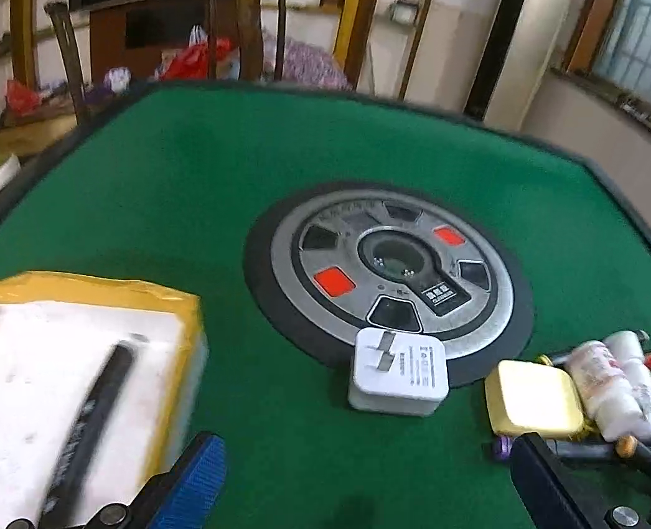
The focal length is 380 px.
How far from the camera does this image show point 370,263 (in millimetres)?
283

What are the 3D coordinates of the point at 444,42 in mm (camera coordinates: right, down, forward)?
(620, -1301, 1843)

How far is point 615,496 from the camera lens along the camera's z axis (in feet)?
0.499

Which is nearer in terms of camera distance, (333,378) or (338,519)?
(338,519)

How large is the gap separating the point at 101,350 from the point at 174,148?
0.282m

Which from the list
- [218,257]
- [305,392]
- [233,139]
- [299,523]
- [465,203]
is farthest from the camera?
[233,139]

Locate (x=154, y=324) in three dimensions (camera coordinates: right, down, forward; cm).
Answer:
(-9.4, 2.9, 19.1)

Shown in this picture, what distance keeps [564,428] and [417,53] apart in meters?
2.193

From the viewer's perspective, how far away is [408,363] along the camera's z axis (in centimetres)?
18.9

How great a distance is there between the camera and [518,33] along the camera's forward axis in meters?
1.395

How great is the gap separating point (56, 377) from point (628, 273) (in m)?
0.540

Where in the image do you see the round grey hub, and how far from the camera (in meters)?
(388, 272), 0.278 meters

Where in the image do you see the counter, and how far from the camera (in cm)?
(225, 178), 35.6 cm

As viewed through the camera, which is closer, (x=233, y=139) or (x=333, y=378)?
(x=333, y=378)

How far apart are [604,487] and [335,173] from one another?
358 millimetres

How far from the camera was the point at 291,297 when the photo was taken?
24.8 centimetres

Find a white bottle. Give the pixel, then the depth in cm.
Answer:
(603, 390), 17.4 cm

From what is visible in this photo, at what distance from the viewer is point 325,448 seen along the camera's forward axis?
6.84 inches

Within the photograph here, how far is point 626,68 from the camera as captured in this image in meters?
1.276

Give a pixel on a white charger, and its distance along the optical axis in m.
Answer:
(401,373), 0.184 m

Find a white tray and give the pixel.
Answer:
[20, 384]

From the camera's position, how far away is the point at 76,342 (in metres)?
0.193

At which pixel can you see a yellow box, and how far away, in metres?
(534, 399), 0.182 metres
